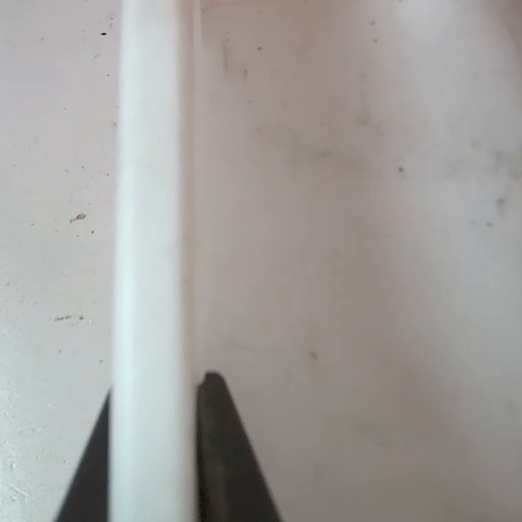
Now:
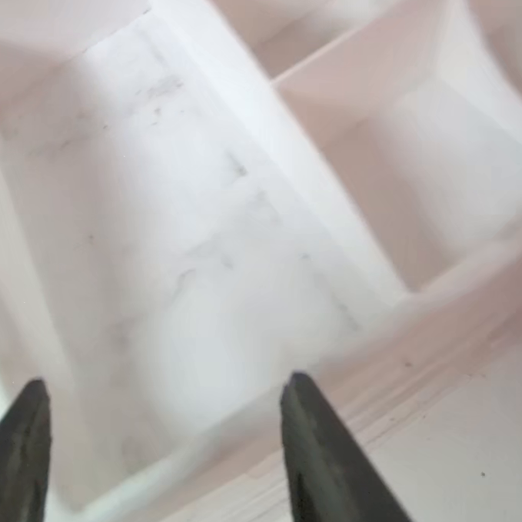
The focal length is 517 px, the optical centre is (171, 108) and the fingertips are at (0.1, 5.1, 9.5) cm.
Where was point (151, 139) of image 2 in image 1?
[474, 250]
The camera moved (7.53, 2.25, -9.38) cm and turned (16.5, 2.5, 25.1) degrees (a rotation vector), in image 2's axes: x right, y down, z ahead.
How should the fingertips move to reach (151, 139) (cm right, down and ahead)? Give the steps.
Same point in image 1: (474, 250)
Lens distortion: small
With the camera's turn undone = (474, 250) rotated by (-16.5, -2.5, -25.1) degrees = (536, 261)
Disparity in x = 536 - 151 = 385 px
Pixels from centre = 536 - 171 = 365 px
Depth = (focal length * move right - pixels from centre * move ahead) / disparity = (517 * 7.53 - 365 * (-9.38)) / 385 = (3893.01 - (-3423.7)) / 385 = 7316.71 / 385 = 19.0 cm
Right of the camera = (x - centre x) * depth / focal length = (151 - 171) * 19.0 / 517 = -0.7 cm
Down from the camera = (y - centre y) * depth / focal length = (139 - 108) * 19.0 / 517 = 1.1 cm
Offset = (right, down, depth) - fingertips = (-0.7, 1.1, 19.0) - (0.1, 5.1, 9.5) = (-0.8, -4.0, 9.5) cm
Between the fingers? no
